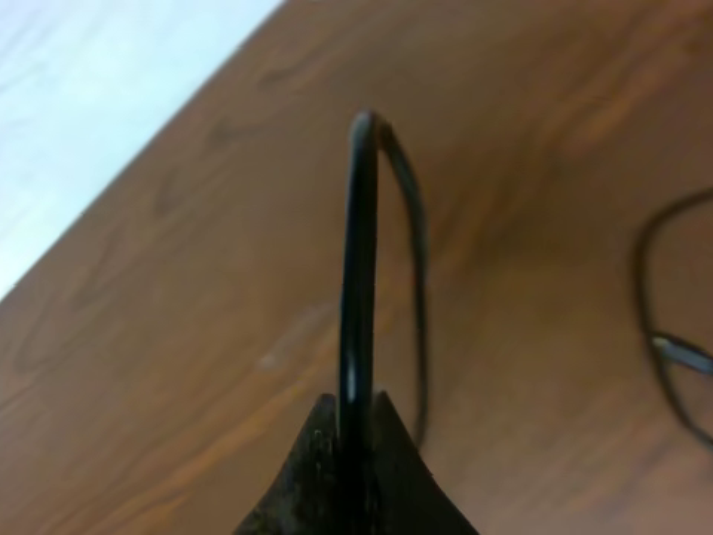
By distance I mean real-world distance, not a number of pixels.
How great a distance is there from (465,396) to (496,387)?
0.066ft

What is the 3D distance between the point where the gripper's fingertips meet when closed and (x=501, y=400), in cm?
22.6

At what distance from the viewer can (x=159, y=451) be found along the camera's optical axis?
39.5 centimetres

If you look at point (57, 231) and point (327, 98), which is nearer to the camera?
point (327, 98)

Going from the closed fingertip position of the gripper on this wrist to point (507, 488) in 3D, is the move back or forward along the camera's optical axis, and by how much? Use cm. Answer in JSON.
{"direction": "forward", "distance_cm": 18.6}

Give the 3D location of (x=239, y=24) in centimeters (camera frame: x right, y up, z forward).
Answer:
(-11.8, 24.6, 48.1)

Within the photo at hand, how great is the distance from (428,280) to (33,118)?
15.23 inches

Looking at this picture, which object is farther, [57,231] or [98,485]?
[57,231]

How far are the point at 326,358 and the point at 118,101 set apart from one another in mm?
331

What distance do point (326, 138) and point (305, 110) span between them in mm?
44

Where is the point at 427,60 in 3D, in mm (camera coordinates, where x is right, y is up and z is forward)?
(58, 172, 401)

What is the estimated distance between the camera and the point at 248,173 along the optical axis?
44.9cm

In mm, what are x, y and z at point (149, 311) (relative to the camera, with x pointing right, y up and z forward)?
(-196, -41, 449)

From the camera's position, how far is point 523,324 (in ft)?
0.998

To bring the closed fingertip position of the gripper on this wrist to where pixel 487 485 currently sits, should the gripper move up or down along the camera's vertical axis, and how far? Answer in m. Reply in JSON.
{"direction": "down", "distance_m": 0.093}

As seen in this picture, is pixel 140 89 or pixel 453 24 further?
pixel 140 89

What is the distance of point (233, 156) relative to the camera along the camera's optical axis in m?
0.465

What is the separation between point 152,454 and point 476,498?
0.267m

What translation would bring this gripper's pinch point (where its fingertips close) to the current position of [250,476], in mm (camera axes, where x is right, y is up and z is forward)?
(-75, -120, 258)

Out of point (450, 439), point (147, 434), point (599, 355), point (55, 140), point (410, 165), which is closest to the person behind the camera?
point (599, 355)

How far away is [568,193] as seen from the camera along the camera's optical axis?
12.49 inches

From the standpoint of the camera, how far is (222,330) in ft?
1.332

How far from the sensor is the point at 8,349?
52.5 centimetres

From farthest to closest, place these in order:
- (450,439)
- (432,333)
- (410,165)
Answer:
(410,165)
(432,333)
(450,439)

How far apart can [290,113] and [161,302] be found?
215mm

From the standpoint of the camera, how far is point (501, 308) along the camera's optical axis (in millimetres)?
313

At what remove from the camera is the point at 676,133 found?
0.984ft
